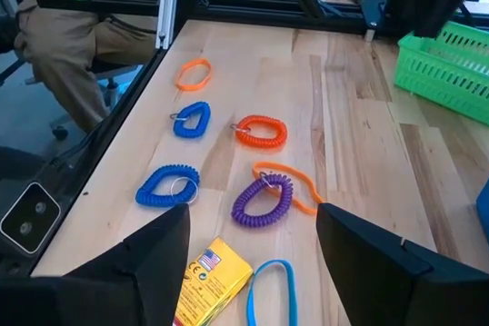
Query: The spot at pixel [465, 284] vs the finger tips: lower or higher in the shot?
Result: lower
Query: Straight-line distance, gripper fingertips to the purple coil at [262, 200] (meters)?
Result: 0.16 m
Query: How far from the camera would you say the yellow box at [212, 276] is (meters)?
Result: 0.21 m
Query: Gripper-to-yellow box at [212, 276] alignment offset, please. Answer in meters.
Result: left by 0.02 m, down by 0.09 m
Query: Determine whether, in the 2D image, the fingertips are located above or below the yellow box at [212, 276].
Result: above
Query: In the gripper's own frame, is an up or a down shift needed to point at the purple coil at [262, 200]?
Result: down
